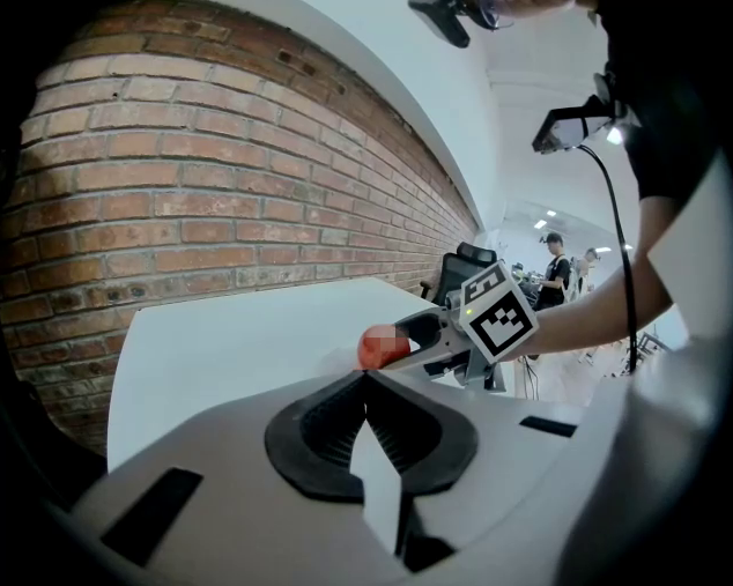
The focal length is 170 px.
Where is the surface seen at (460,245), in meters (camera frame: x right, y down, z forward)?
(0.812, -0.408, 1.373)

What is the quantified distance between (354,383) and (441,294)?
1397mm

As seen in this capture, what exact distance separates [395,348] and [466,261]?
1433 millimetres

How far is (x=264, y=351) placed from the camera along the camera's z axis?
0.254 metres

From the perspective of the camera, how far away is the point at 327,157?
40.9 centimetres

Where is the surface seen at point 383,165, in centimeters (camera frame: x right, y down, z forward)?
(6.3, -47.7, 56.7)

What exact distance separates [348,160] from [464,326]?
55.8 cm

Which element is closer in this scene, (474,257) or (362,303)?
(362,303)

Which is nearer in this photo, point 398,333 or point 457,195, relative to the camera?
point 398,333

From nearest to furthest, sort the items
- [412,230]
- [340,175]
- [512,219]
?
[340,175], [412,230], [512,219]

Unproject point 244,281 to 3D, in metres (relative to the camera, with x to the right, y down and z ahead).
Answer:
(-0.303, -0.028, 0.382)

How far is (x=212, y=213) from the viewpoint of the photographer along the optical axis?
271mm

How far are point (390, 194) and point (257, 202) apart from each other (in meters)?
0.516

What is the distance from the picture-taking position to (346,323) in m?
0.396

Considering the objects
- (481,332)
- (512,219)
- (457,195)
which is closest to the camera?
(481,332)

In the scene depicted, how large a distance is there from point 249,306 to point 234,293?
7.2 centimetres

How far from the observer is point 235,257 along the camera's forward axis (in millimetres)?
345

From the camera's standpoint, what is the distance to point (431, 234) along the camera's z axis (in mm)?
1126

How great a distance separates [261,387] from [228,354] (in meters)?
0.087

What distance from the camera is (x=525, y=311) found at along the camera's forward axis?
0.117 metres

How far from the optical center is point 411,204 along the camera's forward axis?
79.8 cm

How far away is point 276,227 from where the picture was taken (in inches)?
15.54

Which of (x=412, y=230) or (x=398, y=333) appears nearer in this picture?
(x=398, y=333)
